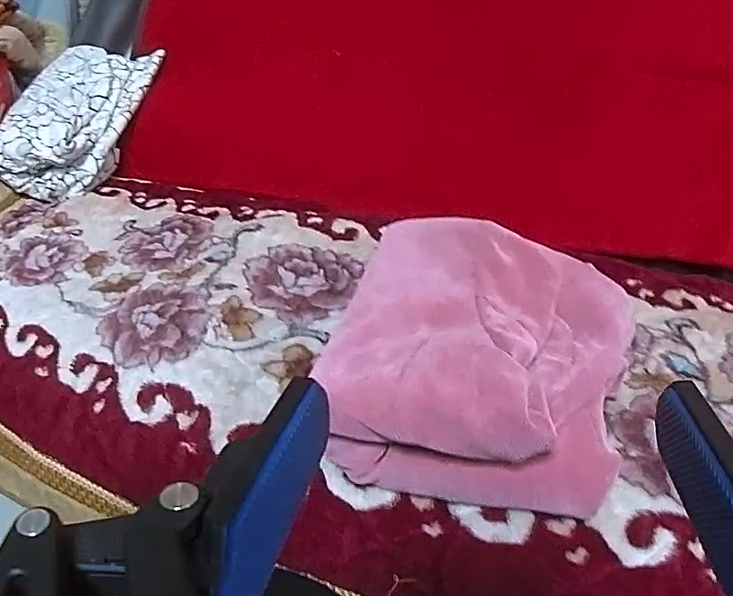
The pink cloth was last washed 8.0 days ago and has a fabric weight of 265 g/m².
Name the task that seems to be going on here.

folding or picking up a pink cloth

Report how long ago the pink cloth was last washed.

8.0 days ago

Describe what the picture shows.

A gripper with blue-lined jaws is positioned over a folded pink cloth on a floral covering, with a red surface behind it and a white, black-lined cloth at the upper left.

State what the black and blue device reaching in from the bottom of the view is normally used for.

gripping and picking up objects

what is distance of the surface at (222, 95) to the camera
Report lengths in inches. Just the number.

34.0

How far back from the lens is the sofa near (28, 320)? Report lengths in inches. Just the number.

22.0

